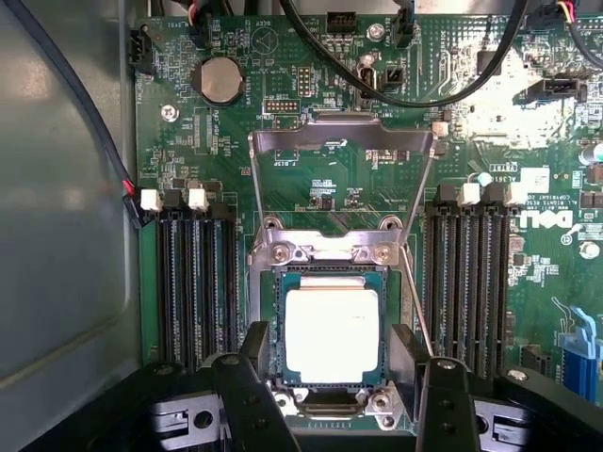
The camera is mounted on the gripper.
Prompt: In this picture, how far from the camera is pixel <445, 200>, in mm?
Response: approximately 154 mm

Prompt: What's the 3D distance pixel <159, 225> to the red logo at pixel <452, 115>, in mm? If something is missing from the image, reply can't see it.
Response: can't see it

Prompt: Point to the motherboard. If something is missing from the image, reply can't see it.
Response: <217, 131>

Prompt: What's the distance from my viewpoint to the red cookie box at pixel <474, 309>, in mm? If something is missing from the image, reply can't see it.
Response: can't see it

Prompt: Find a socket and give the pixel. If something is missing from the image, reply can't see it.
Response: <330, 252>

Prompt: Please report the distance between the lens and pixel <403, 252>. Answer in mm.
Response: approximately 169 mm

